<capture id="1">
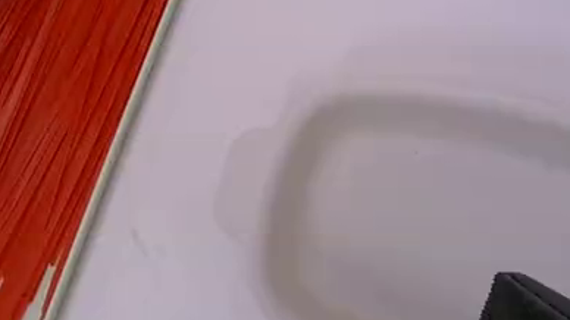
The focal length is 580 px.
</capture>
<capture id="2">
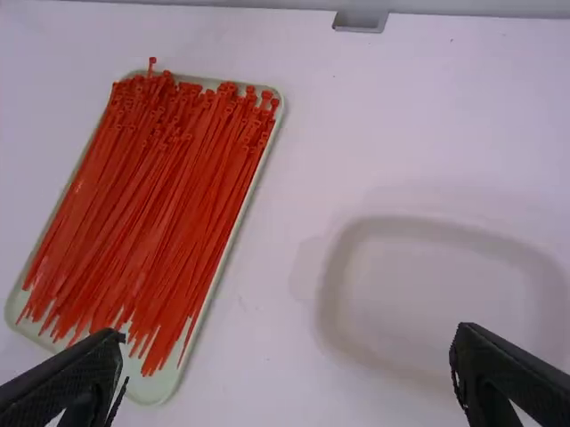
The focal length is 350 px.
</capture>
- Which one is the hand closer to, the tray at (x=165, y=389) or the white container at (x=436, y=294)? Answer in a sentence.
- The jaws are nearer to one of the tray at (x=165, y=389) and the white container at (x=436, y=294), namely the white container.
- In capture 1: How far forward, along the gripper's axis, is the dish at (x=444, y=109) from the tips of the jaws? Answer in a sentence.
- Ignoring sideways offset, the dish at (x=444, y=109) is ahead of the fingertips along the gripper's axis by 8.0 inches.
